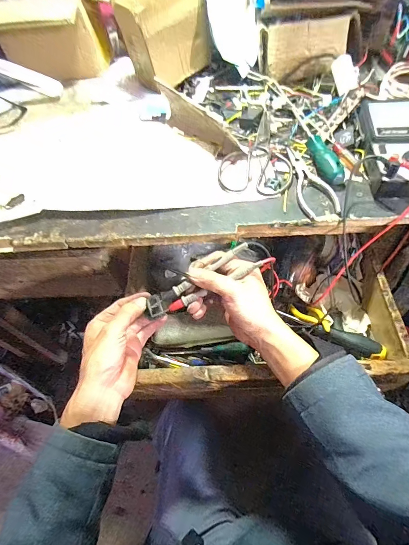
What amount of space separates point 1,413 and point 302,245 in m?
1.052

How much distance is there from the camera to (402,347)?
385 mm

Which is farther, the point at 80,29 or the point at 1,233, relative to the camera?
the point at 80,29

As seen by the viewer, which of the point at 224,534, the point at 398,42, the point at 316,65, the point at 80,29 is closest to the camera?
the point at 224,534

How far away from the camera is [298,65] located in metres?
0.554

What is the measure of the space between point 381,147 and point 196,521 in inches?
24.17

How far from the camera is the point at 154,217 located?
435mm

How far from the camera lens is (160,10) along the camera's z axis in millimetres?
520

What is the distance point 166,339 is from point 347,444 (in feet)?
0.945

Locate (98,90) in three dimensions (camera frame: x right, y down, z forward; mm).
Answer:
(-235, -404, 661)

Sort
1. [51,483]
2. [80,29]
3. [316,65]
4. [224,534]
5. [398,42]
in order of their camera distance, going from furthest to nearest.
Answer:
1. [80,29]
2. [316,65]
3. [398,42]
4. [224,534]
5. [51,483]

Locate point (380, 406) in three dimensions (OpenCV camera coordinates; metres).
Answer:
(0.175, 0.134, 0.297)

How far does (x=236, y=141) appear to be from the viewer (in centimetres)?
47.5

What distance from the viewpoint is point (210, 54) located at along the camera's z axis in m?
0.625

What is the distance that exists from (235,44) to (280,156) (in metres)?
0.282

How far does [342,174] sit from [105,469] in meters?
0.477

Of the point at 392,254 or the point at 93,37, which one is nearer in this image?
the point at 392,254

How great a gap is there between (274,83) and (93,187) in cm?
38.6

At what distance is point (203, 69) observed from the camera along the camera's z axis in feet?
2.101

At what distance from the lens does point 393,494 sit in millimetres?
263

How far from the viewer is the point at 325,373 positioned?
0.315m

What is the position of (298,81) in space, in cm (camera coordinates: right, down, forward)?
(18.3, -37.3, 58.3)
